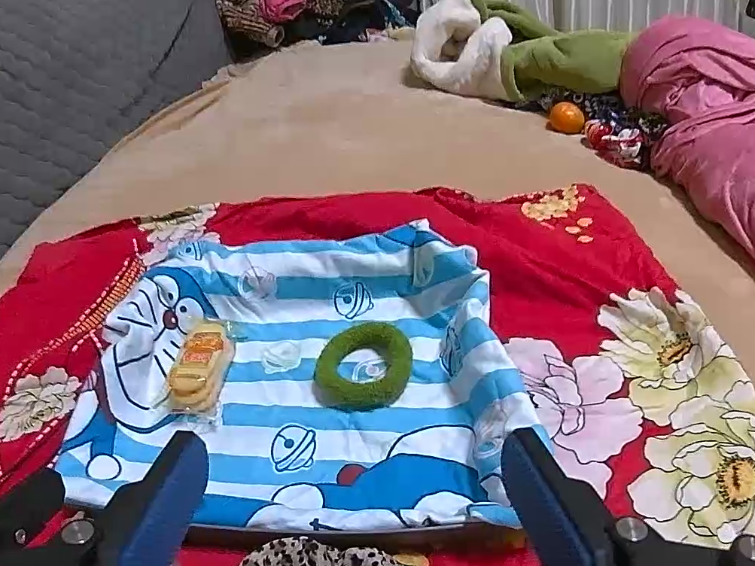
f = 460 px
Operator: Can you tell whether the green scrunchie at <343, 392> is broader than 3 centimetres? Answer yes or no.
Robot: yes
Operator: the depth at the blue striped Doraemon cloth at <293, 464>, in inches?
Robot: It's roughly 12.3 inches from the lens.
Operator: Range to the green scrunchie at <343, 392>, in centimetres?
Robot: Depth: 32.7 centimetres.
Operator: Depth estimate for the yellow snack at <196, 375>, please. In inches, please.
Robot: It's about 13.5 inches away.
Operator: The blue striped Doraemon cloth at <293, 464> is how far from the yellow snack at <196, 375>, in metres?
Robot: Roughly 0.103 metres in a straight line.
